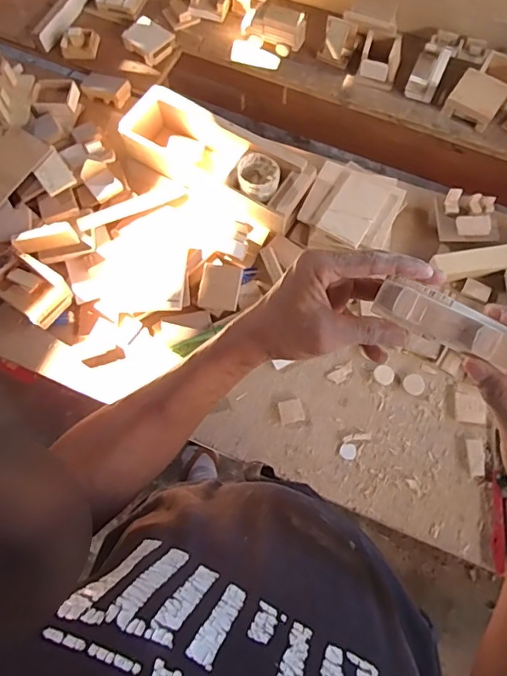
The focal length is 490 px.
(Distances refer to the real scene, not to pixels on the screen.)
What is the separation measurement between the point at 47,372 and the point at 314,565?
51.8 centimetres

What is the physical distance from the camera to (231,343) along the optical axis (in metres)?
0.395

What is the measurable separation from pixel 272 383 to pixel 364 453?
0.161 m

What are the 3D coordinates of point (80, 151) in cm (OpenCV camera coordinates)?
(-29.5, -32.0, 81.7)

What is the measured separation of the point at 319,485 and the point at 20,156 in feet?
2.248

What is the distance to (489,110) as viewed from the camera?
79.7cm

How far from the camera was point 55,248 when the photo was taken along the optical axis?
77.1 centimetres

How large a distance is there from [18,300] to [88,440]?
0.447 m

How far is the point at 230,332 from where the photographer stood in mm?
394

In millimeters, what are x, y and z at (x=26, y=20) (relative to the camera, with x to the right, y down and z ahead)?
(-447, -626, 916)

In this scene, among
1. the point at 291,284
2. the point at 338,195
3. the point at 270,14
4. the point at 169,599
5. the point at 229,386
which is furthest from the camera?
the point at 270,14

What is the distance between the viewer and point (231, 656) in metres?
0.267

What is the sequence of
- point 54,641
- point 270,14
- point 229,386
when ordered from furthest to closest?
point 270,14 > point 229,386 > point 54,641

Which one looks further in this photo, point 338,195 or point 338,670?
point 338,195

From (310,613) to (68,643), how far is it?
0.153 m

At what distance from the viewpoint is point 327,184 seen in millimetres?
767

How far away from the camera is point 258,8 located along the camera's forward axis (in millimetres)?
888

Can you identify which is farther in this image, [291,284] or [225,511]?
[225,511]

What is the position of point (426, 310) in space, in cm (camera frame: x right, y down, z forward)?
(12.4, -2.1, 35.2)

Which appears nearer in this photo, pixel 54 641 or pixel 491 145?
pixel 54 641

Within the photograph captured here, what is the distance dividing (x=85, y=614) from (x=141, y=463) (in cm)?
16.7

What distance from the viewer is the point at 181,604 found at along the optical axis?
280 mm

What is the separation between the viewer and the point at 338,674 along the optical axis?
0.294 meters
